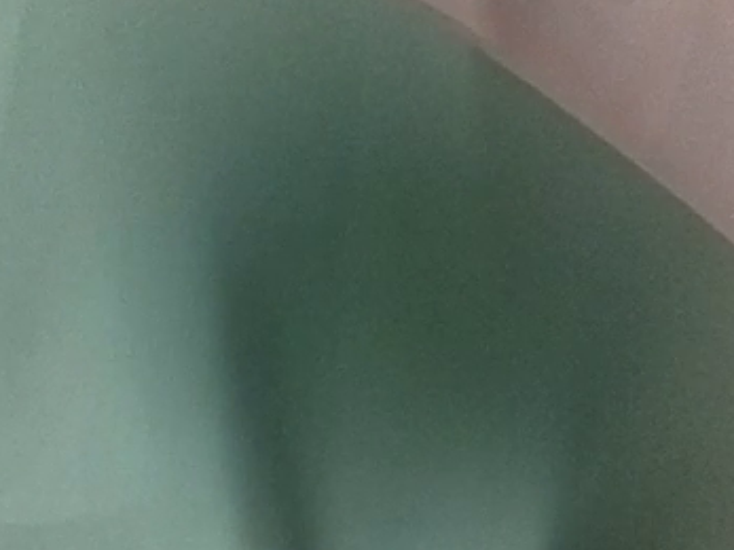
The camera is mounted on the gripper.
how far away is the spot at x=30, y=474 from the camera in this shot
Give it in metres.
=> The spot at x=30, y=474 sits about 0.128 metres away.
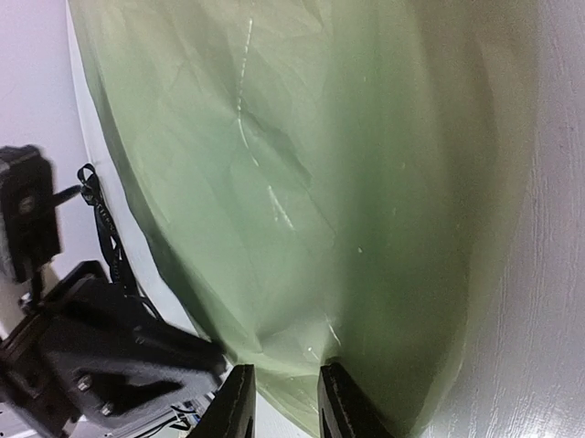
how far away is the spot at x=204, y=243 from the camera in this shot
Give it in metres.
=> The spot at x=204, y=243 sits about 0.140 metres away.
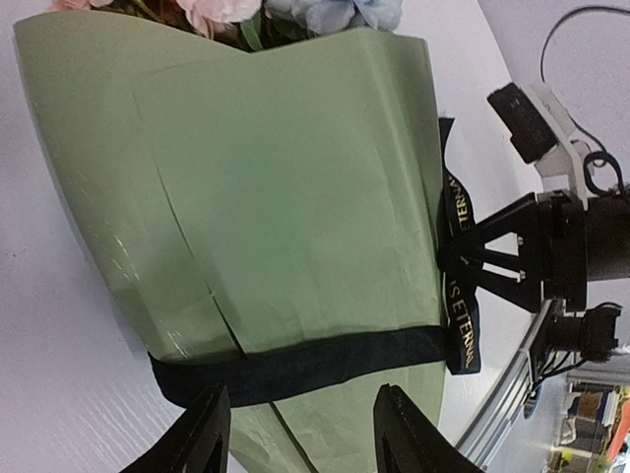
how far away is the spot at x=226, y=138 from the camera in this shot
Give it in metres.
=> The spot at x=226, y=138 sits about 0.138 metres away.
